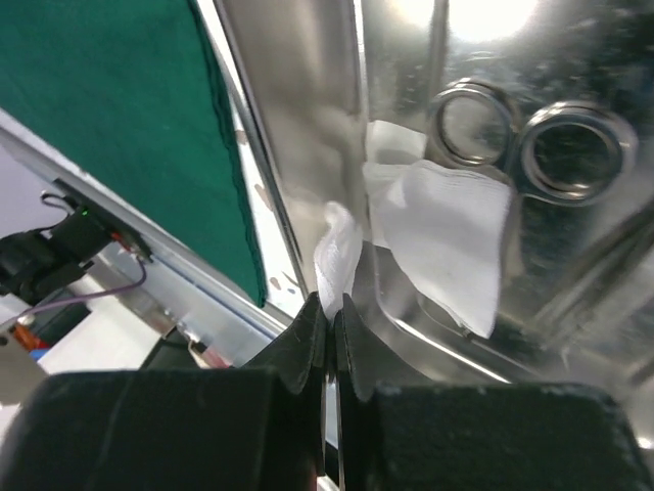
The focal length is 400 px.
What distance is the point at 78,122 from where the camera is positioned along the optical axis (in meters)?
0.338

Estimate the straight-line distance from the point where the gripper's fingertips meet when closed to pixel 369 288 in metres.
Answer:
0.078

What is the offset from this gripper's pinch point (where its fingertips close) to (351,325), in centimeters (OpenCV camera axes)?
(0.6, 0.2, -4.2)

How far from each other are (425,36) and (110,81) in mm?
212

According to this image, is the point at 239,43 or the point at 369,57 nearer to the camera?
the point at 239,43

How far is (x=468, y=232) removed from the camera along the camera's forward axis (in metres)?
0.129

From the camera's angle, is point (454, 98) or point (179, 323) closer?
point (454, 98)

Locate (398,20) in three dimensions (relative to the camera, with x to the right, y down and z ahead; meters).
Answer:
(0.017, -0.062, 0.107)

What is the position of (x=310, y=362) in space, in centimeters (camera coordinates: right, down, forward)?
(-0.5, 2.3, 8.3)

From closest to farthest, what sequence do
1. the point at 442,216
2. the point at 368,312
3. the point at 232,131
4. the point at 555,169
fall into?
the point at 555,169 < the point at 442,216 < the point at 232,131 < the point at 368,312

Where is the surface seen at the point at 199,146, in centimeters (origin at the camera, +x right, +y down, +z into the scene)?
(-7.7, -6.0, 22.7)

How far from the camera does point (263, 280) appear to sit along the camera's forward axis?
342 millimetres

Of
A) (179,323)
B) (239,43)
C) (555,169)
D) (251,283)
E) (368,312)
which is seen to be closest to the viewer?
(239,43)

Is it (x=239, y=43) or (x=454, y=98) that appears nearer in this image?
(x=239, y=43)

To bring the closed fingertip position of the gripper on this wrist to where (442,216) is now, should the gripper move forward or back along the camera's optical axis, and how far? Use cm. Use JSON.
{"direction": "back", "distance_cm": 2.0}

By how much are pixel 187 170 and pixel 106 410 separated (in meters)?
0.255

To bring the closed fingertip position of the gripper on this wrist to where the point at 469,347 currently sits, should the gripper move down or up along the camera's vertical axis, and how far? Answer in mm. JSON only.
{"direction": "down", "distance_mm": 32}

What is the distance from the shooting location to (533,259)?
13.7 cm

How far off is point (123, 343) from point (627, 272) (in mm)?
3079

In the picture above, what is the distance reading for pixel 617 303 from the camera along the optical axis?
0.422 feet

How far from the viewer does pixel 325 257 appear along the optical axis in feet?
0.412

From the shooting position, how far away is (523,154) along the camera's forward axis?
11.1cm

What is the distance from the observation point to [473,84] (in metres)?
0.106

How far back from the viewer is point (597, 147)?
0.320 feet

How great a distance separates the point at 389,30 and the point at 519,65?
0.120 ft

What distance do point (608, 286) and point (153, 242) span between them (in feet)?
1.654

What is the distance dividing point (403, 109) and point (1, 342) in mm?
1322
